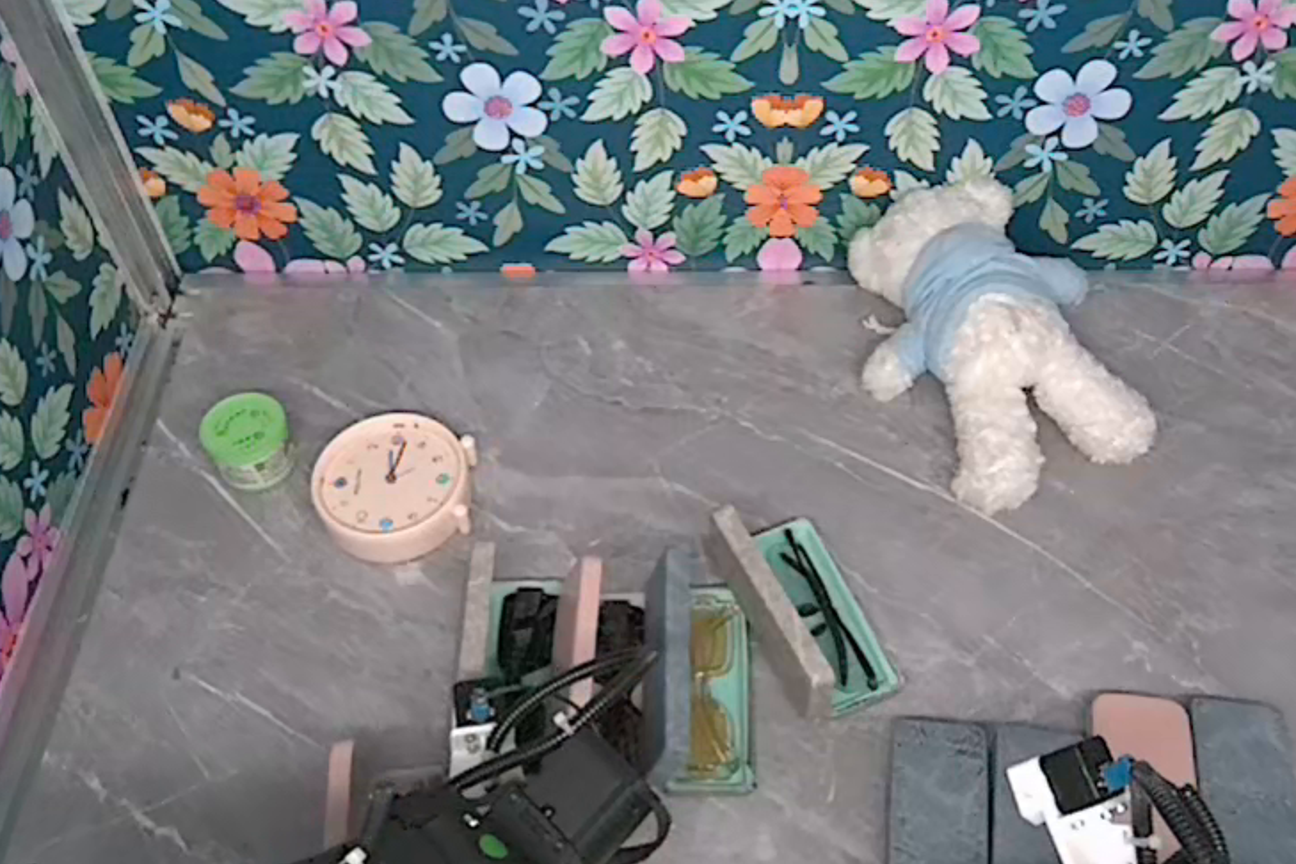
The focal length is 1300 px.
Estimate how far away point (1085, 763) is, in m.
0.649
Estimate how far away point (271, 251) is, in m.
1.241
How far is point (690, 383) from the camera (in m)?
1.150
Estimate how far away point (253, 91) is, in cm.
109.8
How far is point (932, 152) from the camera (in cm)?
115.9
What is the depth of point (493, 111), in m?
1.122
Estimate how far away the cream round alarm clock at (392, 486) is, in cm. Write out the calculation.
Edge pixels: (392, 409), (392, 564)
Physical size ≈ 13.1 cm
Size in the image = 564 - 409 = 155 px
Distance from the camera = focal length · physical size / size in the image = 1300 · 13.1 / 155 = 109.9 cm
